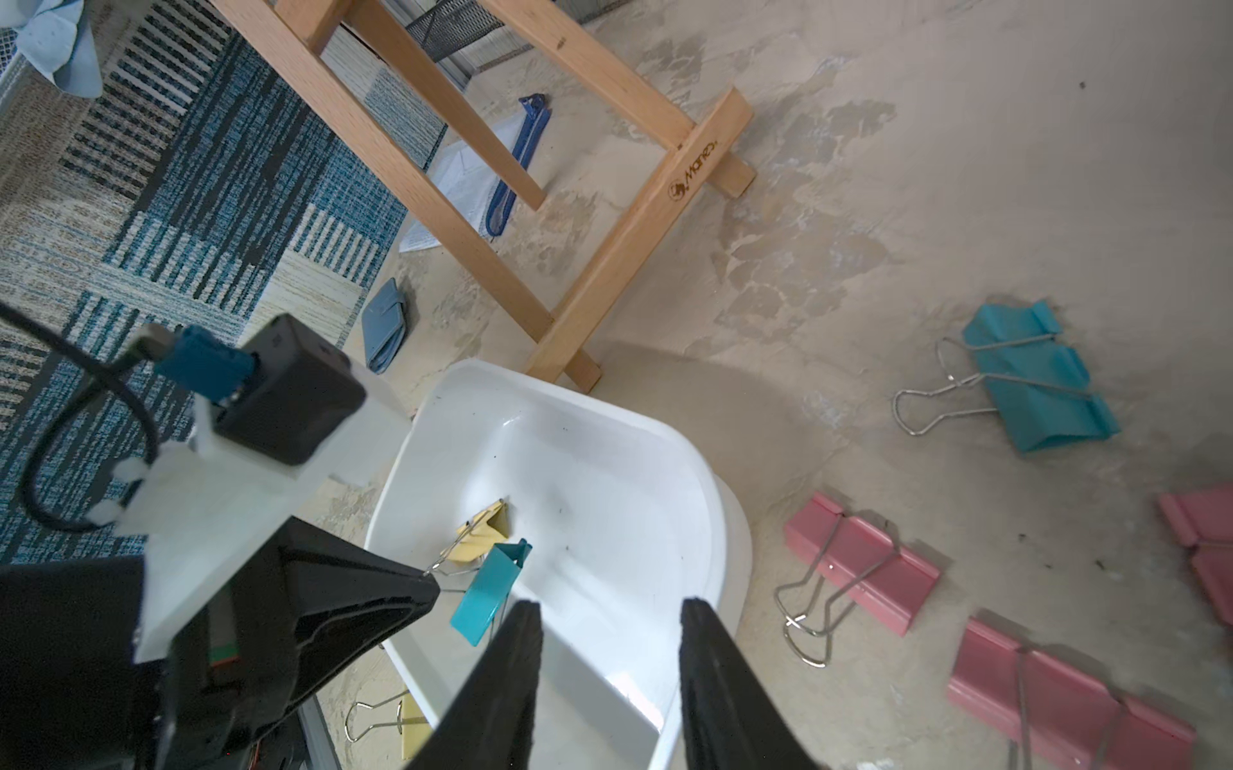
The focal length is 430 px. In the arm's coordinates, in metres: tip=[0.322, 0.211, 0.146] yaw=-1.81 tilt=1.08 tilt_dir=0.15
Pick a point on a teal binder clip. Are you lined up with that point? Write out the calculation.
Teal binder clip: at (485, 595)
Where the gripper would land if lowered vertically: (785, 632)
Gap right in the image ≈ -0.142 m
Gap up in the image ≈ 0.015 m
Image right, in the arm's axes = (cos(yaw), sin(yaw)) = (cos(-1.81), sin(-1.81)) = (-0.237, -0.972)
Image up, in the arm's axes = (-sin(yaw), cos(yaw)) = (0.972, -0.237)
Move = gap right · image right + gap up · image up = -0.142 · (-0.237, -0.972) + 0.015 · (0.972, -0.237) = (0.048, 0.134) m
Goal = tip + move = (0.322, 0.211) + (0.048, 0.134) = (0.370, 0.345) m
Distance to move = √(0.048² + 0.134²) = 0.142 m
Lined up (within 0.02 m)? 0.142 ≥ 0.02, so no
